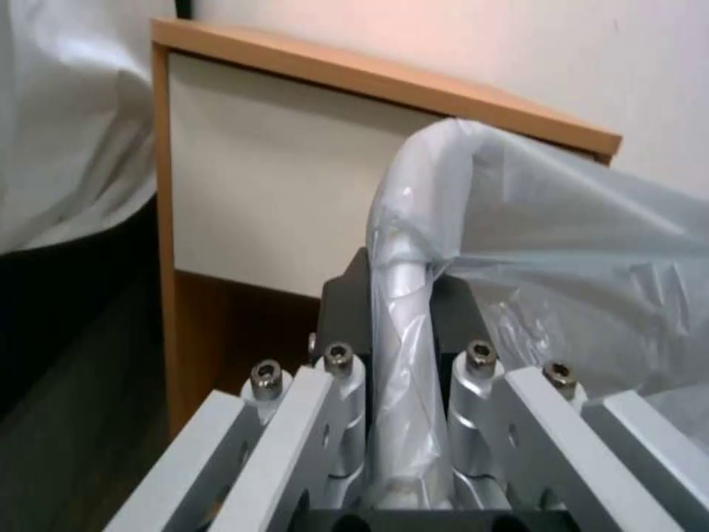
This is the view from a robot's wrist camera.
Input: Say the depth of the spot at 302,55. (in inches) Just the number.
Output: 10.1
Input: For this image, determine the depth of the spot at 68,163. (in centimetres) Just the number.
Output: 27.7
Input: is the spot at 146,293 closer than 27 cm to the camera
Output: No.
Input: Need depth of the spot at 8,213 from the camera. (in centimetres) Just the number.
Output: 23.8
